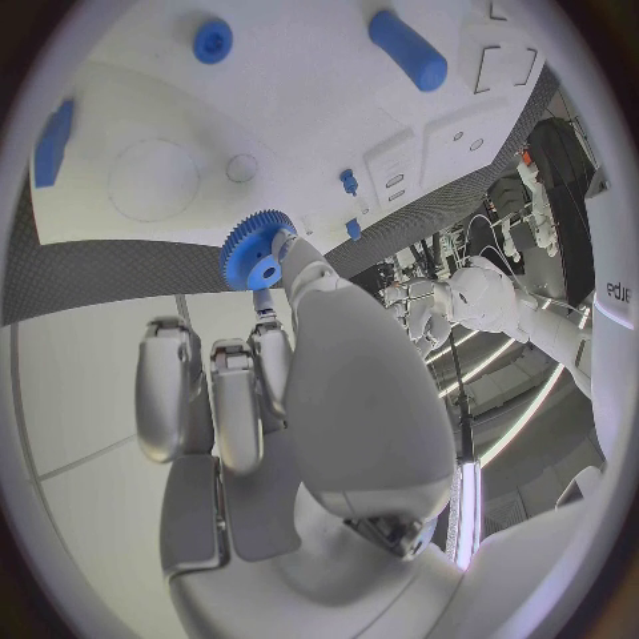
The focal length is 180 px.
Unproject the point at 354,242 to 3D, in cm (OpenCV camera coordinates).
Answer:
(8.9, -13.1, 36.7)

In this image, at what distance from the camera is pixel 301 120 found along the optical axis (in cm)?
8.9

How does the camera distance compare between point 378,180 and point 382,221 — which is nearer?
point 378,180

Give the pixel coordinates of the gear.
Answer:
(256, 248)

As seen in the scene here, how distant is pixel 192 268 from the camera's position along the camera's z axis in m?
0.195

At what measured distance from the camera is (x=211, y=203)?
0.122m

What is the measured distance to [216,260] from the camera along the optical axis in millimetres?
211

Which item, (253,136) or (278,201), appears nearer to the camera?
(253,136)

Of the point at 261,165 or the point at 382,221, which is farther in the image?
the point at 382,221

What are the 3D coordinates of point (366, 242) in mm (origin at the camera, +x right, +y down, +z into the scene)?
(125, -143, 397)

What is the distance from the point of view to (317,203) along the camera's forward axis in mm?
188

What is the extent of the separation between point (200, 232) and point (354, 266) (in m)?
0.501

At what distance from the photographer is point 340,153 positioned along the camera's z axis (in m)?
0.128

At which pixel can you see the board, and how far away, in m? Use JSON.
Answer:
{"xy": [333, 148], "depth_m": 0.121}

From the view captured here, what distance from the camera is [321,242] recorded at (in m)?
0.298

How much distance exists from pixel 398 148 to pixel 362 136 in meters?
0.042

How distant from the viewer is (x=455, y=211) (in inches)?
14.61

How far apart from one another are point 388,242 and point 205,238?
1.466ft

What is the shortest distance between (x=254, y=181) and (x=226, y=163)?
3.0 centimetres
